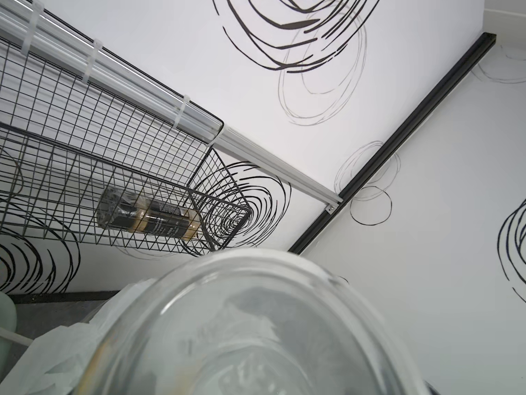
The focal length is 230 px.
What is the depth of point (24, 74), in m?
0.237
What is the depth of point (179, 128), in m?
0.346
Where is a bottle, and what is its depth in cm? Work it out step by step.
Location: (130, 211)
Edge pixels: (146, 233), (151, 198)
Size in pixels = √((151 - 146)² + (233 - 198)²) = 35 px
Real size ≈ 3.7 cm
Distance from the camera = focal length · real size / size in pixels = 230 · 3.7 / 35 = 24.3 cm
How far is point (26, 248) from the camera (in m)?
0.395
